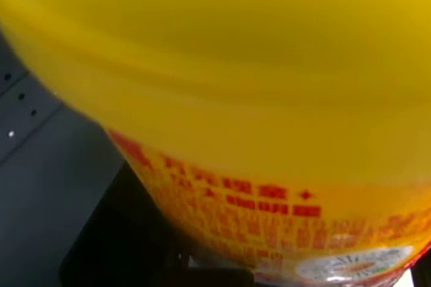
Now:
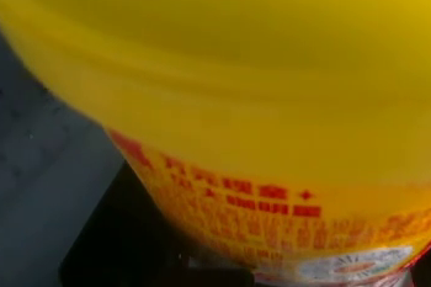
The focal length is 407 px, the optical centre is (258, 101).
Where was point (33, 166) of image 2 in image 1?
[1, 153]
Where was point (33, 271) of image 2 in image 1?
[2, 254]
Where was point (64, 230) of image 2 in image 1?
[32, 215]
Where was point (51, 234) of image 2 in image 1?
[19, 219]
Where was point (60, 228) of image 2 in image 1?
[29, 212]
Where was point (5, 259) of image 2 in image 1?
out of view
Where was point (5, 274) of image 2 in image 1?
out of view
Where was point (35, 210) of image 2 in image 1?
[3, 195]
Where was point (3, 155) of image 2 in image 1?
out of view
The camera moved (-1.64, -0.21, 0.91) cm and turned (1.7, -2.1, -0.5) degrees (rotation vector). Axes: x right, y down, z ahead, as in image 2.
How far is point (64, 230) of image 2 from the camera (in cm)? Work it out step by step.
Same point in image 1: (32, 215)
Lens distortion: small
Without the rotation = (32, 215) rotated by (-1.7, 2.1, 0.5) degrees = (48, 224)
Disparity in x = 48 - 64 = -16 px
Pixels from centre = 48 - 258 = -210 px
Depth = (focal length × move right - pixels from centre × move ahead) / disparity = (407 × (-1.64) - (-210) × 0.91) / (-16) = (-667.48 - (-191.1)) / (-16) = -476.38 / (-16) = 29.8 cm
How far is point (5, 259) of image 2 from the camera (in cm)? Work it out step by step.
Same point in image 1: out of view, so can't triangulate
Depth ≈ 28.6 cm
